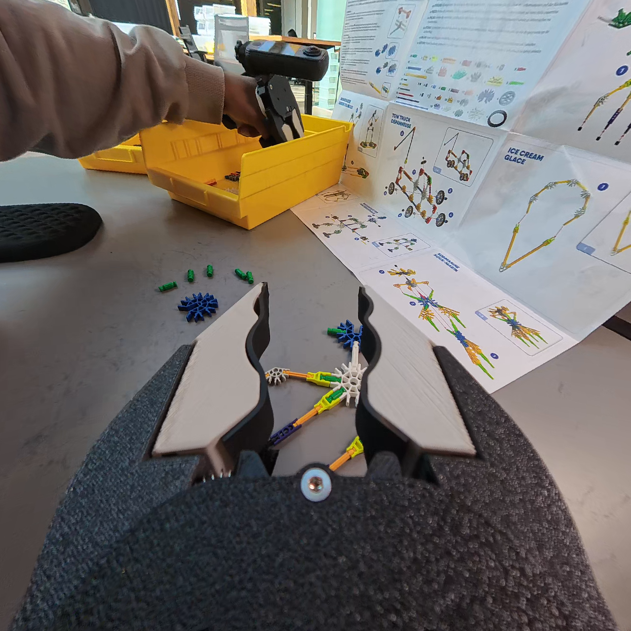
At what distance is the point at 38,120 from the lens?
0.861 feet

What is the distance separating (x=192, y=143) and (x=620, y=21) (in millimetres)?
523

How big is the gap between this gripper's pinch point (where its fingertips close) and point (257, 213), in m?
0.280

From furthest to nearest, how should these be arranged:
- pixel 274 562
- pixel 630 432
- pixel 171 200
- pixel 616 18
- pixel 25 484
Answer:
pixel 171 200, pixel 616 18, pixel 630 432, pixel 25 484, pixel 274 562

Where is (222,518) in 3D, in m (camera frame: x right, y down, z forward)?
(-0.016, 0.036, 0.047)

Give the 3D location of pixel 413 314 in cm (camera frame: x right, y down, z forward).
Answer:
(10.3, -0.1, 27.9)

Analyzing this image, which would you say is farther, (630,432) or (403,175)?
(403,175)

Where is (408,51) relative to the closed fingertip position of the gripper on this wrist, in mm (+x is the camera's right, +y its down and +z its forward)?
(127, -345, 208)

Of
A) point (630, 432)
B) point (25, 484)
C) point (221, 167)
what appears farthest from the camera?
point (221, 167)

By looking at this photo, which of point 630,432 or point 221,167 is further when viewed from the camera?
point 221,167

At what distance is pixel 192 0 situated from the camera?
14.084 ft

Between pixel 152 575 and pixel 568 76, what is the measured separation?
0.427m

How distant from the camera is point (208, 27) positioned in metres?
3.870

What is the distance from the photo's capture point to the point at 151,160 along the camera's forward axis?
41.2 cm

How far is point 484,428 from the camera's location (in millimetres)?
67

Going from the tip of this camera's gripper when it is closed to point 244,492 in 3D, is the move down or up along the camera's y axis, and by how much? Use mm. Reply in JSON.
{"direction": "down", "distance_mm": 48}

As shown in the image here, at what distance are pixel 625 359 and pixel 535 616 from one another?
33.5cm

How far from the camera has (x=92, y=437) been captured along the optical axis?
7.05 inches

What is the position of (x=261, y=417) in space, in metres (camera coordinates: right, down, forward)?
(-0.014, 0.027, 0.071)

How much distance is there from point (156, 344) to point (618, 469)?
36.1 centimetres

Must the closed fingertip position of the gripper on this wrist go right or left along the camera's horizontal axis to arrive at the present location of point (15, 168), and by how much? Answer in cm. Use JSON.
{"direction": "left", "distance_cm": 59.1}

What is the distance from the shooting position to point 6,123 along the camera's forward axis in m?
0.252

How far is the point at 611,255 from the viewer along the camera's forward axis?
242 mm

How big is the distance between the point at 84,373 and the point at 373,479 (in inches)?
10.01

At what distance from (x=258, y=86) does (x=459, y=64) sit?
26.7 centimetres

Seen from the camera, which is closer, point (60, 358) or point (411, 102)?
point (60, 358)

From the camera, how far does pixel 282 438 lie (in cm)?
17.9
